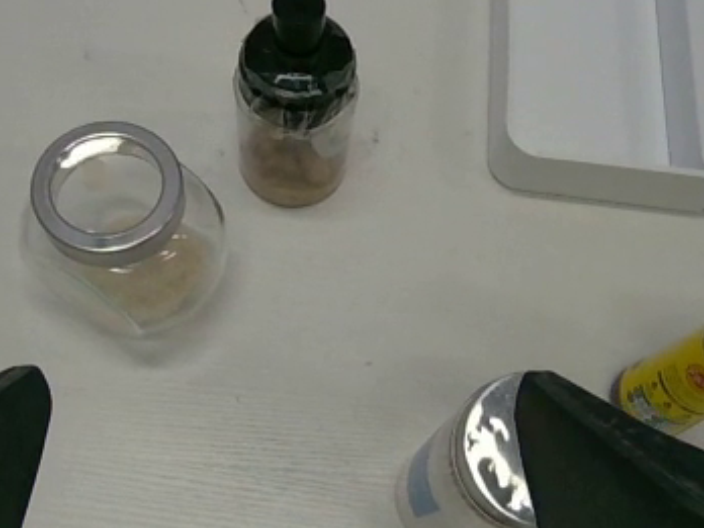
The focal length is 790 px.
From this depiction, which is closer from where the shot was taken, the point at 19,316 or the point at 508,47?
the point at 19,316

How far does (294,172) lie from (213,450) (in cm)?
15.5

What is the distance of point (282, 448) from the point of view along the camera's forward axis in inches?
16.28

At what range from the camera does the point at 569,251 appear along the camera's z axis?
479mm

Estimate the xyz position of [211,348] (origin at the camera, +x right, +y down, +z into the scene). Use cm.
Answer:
(-7.8, 4.7, 43.1)

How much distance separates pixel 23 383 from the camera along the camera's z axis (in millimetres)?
136

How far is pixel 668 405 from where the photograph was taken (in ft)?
1.292

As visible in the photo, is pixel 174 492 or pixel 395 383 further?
pixel 395 383

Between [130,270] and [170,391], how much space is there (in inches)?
3.93

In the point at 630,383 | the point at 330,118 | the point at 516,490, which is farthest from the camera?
the point at 630,383

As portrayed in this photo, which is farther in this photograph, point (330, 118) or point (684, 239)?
point (684, 239)

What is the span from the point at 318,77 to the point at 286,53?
1.9 centimetres

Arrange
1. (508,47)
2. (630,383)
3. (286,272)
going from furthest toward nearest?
(508,47) → (286,272) → (630,383)

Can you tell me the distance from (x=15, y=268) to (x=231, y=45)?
197 mm

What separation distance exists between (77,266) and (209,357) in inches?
4.25

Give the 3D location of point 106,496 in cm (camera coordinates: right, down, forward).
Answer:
(-12.6, 11.9, 39.3)

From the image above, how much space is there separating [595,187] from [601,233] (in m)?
0.028

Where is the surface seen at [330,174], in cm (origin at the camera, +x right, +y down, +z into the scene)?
(-1.3, -5.0, 45.2)

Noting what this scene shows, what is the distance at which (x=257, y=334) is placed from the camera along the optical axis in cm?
43.7

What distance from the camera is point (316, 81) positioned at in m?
0.374

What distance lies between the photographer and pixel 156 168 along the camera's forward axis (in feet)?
1.173

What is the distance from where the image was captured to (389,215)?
0.475m

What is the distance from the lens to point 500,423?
0.922 feet
